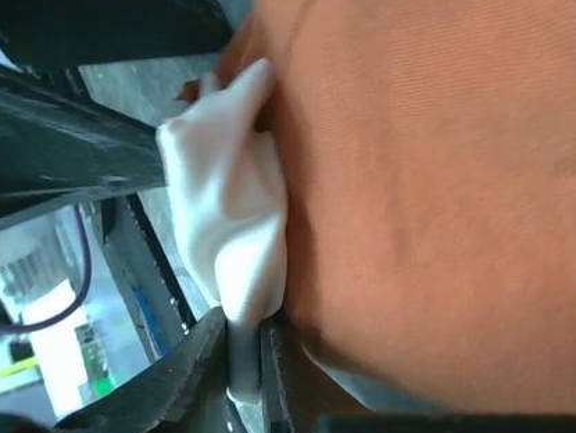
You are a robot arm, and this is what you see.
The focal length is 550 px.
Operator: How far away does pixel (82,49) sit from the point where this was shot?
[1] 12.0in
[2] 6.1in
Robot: 2
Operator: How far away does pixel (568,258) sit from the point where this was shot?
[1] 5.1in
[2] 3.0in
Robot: 2
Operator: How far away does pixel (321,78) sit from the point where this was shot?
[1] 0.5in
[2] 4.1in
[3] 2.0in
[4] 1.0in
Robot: 2
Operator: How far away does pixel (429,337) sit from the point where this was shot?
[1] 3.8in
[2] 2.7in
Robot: 1
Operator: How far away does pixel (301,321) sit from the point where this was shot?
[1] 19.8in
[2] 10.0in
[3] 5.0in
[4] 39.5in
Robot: 3
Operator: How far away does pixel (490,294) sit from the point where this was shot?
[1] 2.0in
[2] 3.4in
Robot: 2
